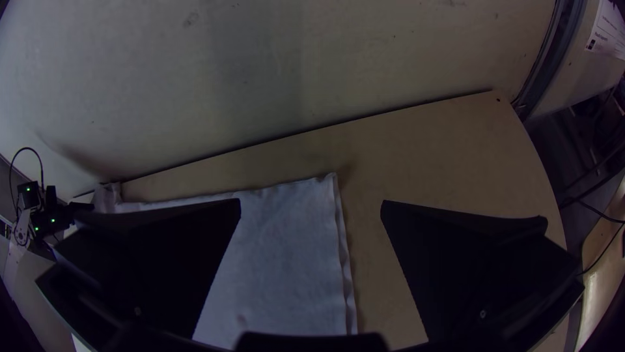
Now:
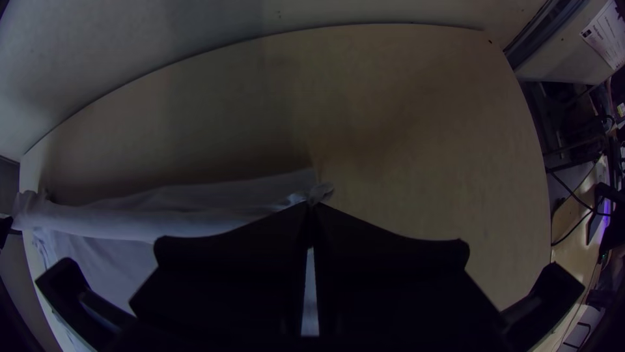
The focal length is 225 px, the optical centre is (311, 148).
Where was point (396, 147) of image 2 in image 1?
hidden
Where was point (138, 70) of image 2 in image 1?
[195, 151]
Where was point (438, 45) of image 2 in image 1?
[447, 119]
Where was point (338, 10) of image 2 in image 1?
[359, 103]
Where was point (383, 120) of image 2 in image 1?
[398, 198]
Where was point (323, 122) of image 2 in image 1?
[350, 204]
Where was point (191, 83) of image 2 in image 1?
[244, 170]
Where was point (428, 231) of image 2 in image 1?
hidden
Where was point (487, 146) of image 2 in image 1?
[494, 204]
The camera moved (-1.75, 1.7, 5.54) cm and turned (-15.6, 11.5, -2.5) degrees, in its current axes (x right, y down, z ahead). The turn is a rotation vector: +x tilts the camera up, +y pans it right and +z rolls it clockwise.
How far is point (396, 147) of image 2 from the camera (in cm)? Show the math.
Match in image 1: hidden, so can't triangulate
Estimated depth ≈ 18.0 cm
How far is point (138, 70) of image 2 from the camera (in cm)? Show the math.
Match in image 1: (195, 151)
Lens distortion: too large to triangulate
Estimated depth ≈ 21.7 cm
